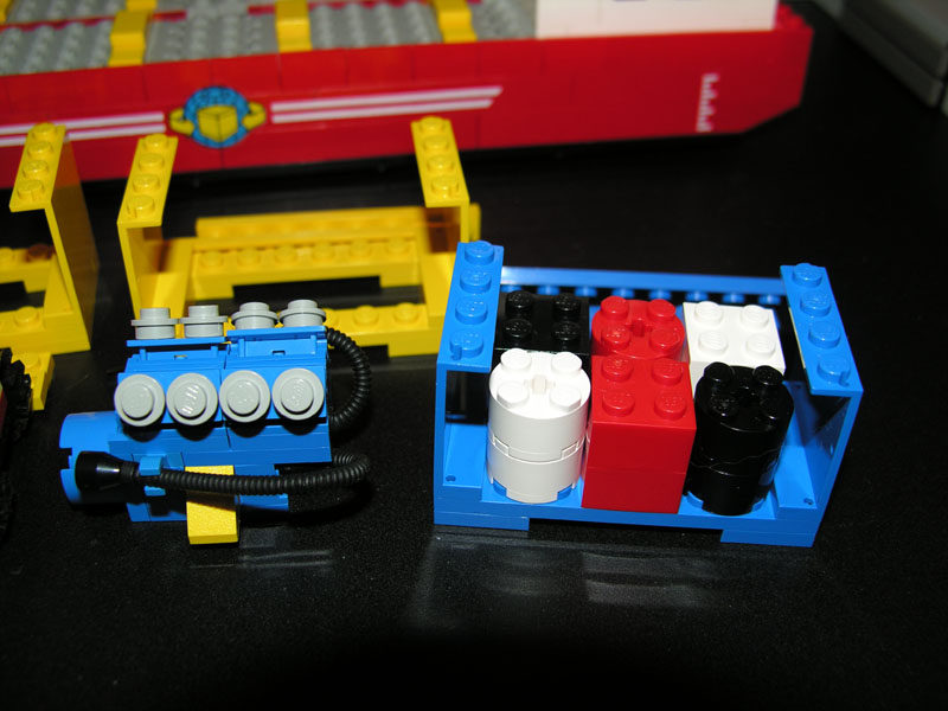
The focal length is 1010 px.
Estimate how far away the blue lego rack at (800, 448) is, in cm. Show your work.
Edges: (434, 392), (862, 392)
Physical size: about 7.3 cm
Size in the image = 862 - 434 = 428 px
Distance from the camera = focal length * physical size / size in the image = 1010 * 7.3 / 428 = 17.2 cm
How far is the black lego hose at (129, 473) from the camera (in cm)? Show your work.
Edges: (78, 490), (361, 348)
Physical size: about 5.1 cm
Size in the image = sqrt((361 - 78)^2 + (490 - 348)^2) = 317 px
Distance from the camera = focal length * physical size / size in the image = 1010 * 5.1 / 317 = 16.2 cm
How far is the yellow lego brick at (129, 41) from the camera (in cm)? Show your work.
Edges: (132, 9), (124, 66)
Physical size: about 1.5 cm
Size in the image = sqrt((132 - 124)^2 + (66 - 9)^2) = 58 px
Distance from the camera = focal length * physical size / size in the image = 1010 * 1.5 / 58 = 26.1 cm
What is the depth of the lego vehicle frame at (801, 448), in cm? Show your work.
Edges: (435, 393), (863, 393)
Physical size: about 7.3 cm
Size in the image = 863 - 435 = 428 px
Distance from the camera = focal length * physical size / size in the image = 1010 * 7.3 / 428 = 17.2 cm
